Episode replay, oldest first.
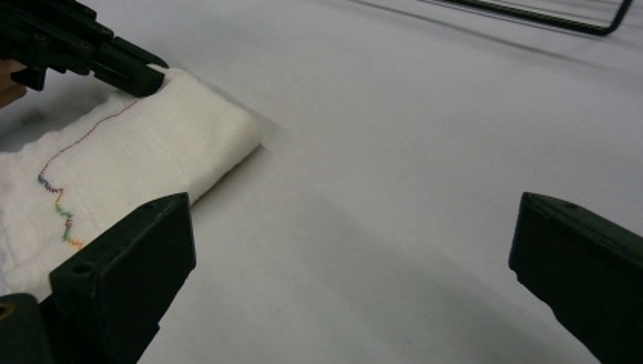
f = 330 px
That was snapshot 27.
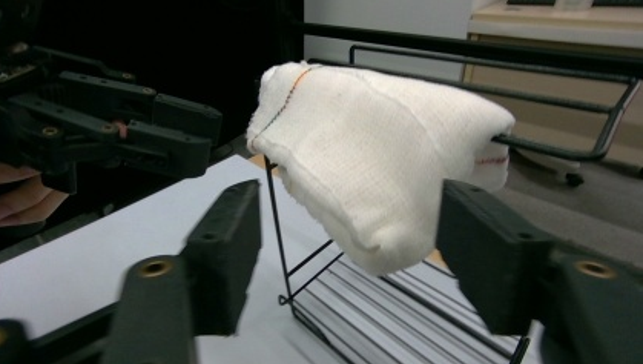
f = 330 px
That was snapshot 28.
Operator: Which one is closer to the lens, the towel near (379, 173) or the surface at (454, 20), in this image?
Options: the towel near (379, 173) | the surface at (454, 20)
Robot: the towel near (379, 173)
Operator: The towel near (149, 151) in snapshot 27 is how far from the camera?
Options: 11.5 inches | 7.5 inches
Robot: 7.5 inches
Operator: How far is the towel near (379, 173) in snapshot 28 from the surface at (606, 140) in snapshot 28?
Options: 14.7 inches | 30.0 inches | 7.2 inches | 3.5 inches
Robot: 3.5 inches
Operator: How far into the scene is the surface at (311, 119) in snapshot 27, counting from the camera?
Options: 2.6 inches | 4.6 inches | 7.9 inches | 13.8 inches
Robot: 7.9 inches
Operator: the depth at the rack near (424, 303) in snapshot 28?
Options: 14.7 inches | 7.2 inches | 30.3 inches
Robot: 14.7 inches
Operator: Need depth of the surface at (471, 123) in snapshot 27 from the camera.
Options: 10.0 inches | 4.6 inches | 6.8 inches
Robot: 6.8 inches
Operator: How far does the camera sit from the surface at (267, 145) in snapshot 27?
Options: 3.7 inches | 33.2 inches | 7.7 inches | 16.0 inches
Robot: 7.7 inches
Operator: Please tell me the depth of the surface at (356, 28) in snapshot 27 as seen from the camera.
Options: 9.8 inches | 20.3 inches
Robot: 9.8 inches
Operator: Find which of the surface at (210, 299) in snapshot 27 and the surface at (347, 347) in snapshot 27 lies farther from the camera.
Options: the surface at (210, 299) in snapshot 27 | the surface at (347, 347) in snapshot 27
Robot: the surface at (210, 299) in snapshot 27
